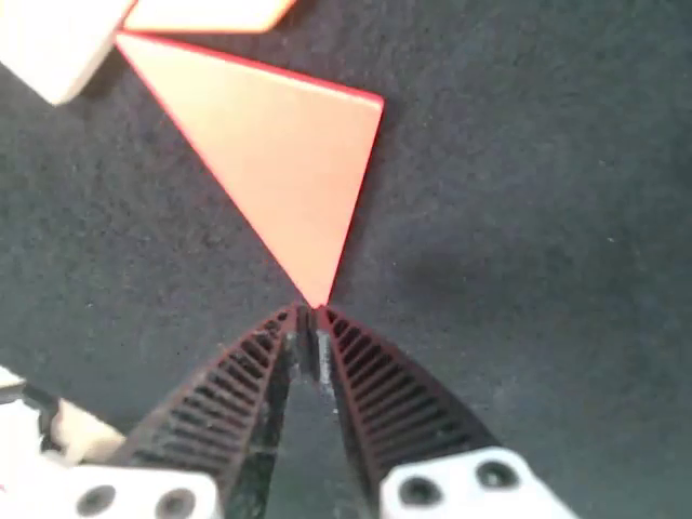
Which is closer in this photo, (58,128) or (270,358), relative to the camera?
(270,358)

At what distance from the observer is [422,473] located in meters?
0.076

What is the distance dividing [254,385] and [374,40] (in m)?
0.088

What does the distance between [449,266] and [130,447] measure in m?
0.104

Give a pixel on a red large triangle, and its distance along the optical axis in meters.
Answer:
(281, 151), 0.136 meters

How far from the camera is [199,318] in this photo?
16.6 cm

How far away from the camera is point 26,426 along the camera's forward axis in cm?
19.6

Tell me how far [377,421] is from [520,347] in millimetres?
96

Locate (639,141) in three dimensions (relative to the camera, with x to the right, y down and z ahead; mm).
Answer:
(82, -30, 135)

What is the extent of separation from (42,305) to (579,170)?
0.173m

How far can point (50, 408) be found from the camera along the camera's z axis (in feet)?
0.653

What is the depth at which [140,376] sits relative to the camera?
17.8 cm

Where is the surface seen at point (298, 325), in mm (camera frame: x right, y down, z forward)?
(-10, 19, 125)

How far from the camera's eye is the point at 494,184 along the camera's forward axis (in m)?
0.142

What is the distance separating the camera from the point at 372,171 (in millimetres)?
140

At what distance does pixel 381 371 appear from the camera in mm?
103

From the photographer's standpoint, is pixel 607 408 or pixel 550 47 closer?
pixel 550 47

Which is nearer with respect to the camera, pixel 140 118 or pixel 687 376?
pixel 140 118
